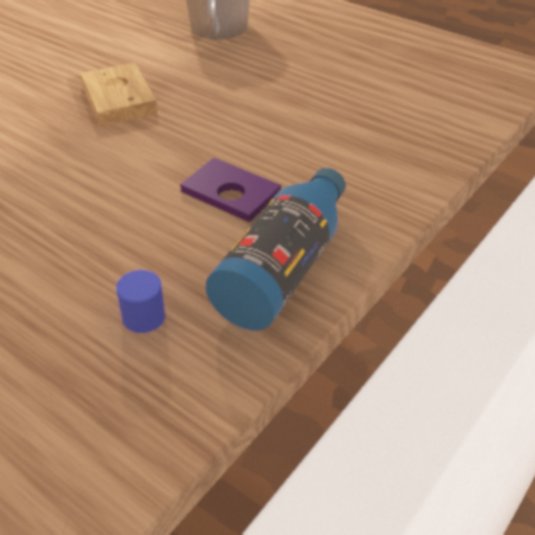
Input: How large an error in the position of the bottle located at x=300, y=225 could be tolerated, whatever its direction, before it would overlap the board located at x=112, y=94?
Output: Around 22.1 cm.
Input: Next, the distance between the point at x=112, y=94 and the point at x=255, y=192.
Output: Around 22.5 cm.
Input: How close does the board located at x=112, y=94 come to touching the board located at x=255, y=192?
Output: Around 11.4 cm.
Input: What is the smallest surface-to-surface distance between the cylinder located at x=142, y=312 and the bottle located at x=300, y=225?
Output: Around 3.2 cm.
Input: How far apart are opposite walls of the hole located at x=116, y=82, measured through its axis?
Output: Around 2.6 cm.
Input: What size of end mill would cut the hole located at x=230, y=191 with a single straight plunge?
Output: Around 2.6 cm.
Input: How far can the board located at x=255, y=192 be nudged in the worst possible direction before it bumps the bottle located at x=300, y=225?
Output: Around 2.7 cm.
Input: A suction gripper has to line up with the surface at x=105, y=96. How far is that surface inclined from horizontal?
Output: Around 1 deg.
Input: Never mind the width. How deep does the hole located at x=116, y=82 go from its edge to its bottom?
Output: Around 0.5 cm.
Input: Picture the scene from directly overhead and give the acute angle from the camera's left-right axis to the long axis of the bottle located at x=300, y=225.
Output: Around 62 deg.
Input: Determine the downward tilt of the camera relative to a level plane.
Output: Around 44 deg.
